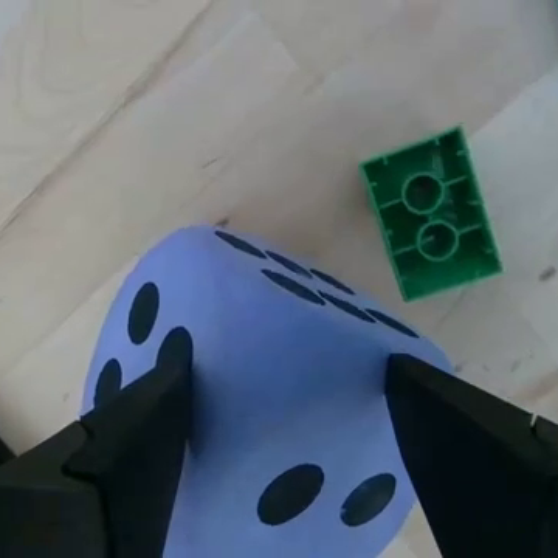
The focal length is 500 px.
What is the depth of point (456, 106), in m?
0.165
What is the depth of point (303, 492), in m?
0.106
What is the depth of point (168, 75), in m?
0.178
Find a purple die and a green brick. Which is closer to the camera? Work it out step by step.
Purple die: pixel (258, 394), depth ≈ 9.7 cm
Green brick: pixel (431, 213), depth ≈ 15.6 cm
Depths: 9.7 < 15.6
Answer: purple die
